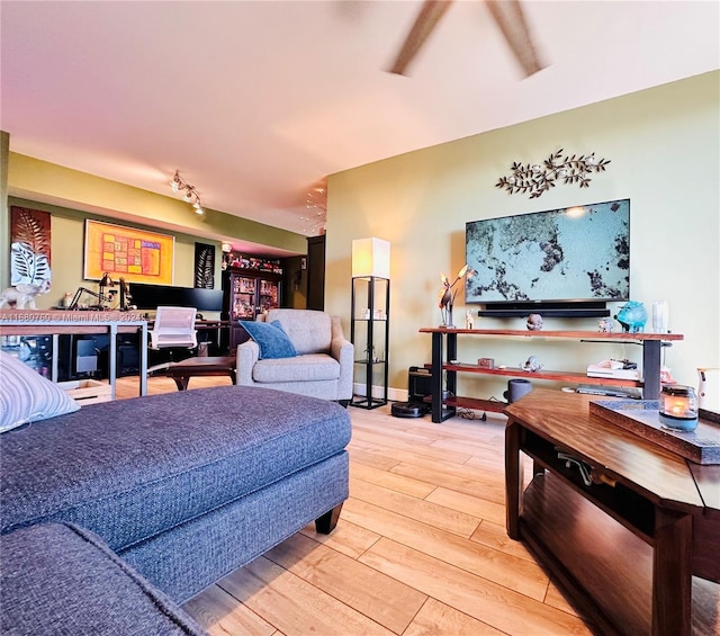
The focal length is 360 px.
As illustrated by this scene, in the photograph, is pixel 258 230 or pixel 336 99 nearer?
pixel 336 99

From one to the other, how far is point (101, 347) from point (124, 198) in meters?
1.85

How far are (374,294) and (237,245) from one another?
4.21m

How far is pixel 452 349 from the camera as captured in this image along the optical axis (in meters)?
3.05

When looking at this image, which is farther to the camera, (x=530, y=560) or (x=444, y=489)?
(x=444, y=489)

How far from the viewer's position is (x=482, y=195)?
3.03m

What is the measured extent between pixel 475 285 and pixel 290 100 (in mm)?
2007

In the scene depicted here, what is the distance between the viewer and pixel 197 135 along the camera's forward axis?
3.20 meters

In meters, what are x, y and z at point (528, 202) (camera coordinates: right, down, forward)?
(1.33, -0.92, 2.84)

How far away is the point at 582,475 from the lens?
0.96 metres

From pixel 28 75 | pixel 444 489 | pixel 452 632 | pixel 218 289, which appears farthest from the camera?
pixel 218 289

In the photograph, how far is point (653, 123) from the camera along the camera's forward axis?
2.43m

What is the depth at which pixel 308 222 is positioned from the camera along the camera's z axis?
20.2 ft

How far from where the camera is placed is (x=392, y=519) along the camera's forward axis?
1354 mm

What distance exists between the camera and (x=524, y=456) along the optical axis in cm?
198

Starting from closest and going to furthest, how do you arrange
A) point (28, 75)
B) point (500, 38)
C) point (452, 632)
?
point (452, 632), point (500, 38), point (28, 75)

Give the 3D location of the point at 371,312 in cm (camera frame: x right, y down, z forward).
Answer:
(11, -5, 321)

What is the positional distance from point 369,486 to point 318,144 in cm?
294

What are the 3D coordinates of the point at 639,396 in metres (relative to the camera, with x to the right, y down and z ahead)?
(1.73, 0.49, 2.21)

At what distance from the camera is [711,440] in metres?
0.88

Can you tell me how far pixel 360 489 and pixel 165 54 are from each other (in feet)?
9.02

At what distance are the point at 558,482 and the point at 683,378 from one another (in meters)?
1.45

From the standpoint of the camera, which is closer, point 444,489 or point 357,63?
point 444,489
